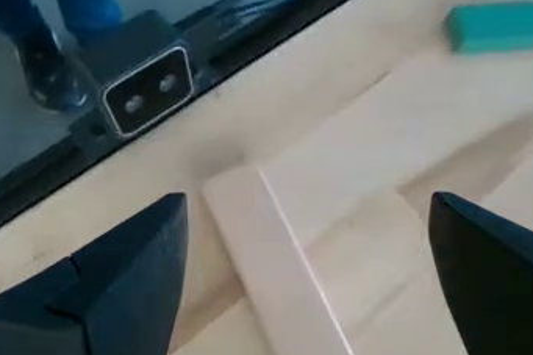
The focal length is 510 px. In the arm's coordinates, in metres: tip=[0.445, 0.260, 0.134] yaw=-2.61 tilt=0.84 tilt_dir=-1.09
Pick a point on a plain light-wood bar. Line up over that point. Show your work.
Plain light-wood bar: pixel (288, 282)
Going straight down, the gripper lands at: (272, 299)
Offset right in the picture ≈ 0.007 m
Offset up in the picture ≈ 0.008 m
Picture right, in the arm's axes = (cos(yaw), sin(yaw)) = (cos(-2.61), sin(-2.61)) = (-0.862, -0.507)
Picture up, in the arm's axes = (-sin(yaw), cos(yaw)) = (0.507, -0.862)
Move = offset right × picture right + offset up × picture up = 0.007 × (-0.862, -0.507) + 0.008 × (0.507, -0.862) = (-0.002, -0.010) m
New position = tip + move = (0.445, 0.260) + (-0.002, -0.010) = (0.443, 0.250) m
Length of the move = √((-0.002)² + (-0.010)²) = 0.010 m
Lined up to begin with (within 0.02 m)? 0.010 < 0.02, so yes
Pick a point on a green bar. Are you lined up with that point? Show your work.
Green bar: pixel (513, 25)
Going straight down, the gripper lands at: (272, 299)
Offset right in the picture ≈ 0.136 m
Offset up in the picture ≈ 0.150 m
Picture right, in the arm's axes = (cos(yaw), sin(yaw)) = (cos(-2.61), sin(-2.61)) = (-0.862, -0.507)
Picture up, in the arm's axes = (-sin(yaw), cos(yaw)) = (0.507, -0.862)
Move = offset right × picture right + offset up × picture up = 0.136 × (-0.862, -0.507) + 0.150 × (0.507, -0.862) = (-0.041, -0.198) m
New position = tip + move = (0.445, 0.260) + (-0.041, -0.198) = (0.404, 0.062) m
Length of the move = √((-0.041)² + (-0.198)²) = 0.202 m
Lined up (within 0.02 m)? 0.202 ≥ 0.02, so no
